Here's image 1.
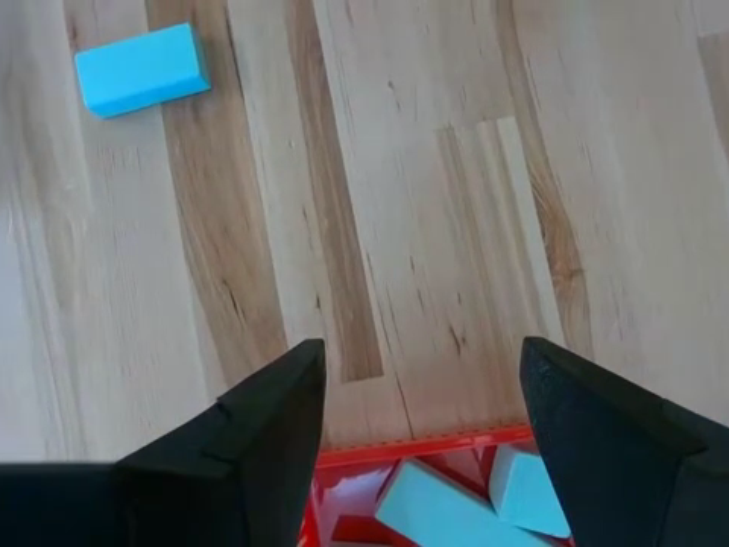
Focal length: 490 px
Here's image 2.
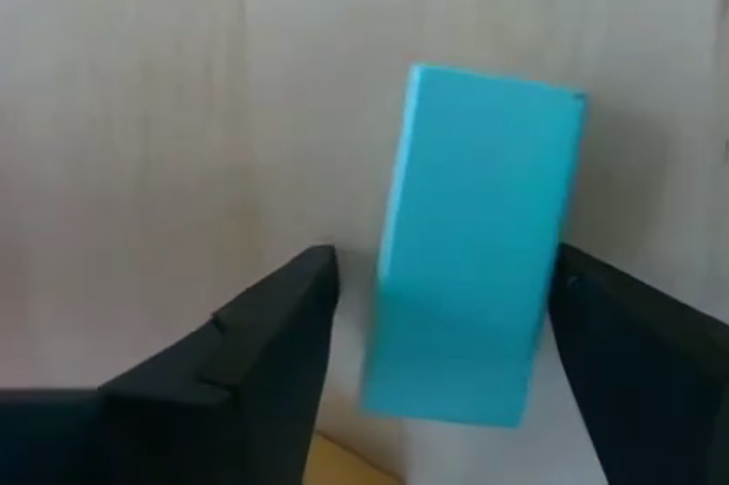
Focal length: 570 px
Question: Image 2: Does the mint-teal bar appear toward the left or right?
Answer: Right

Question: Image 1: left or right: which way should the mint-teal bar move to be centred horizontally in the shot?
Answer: Right

